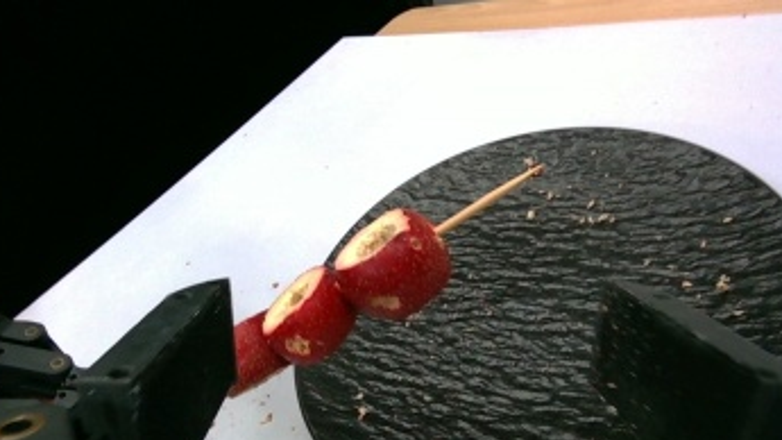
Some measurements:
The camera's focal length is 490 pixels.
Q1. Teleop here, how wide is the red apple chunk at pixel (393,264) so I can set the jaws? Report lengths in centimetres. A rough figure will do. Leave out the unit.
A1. 3

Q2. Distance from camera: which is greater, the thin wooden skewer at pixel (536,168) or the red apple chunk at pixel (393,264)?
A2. thin wooden skewer

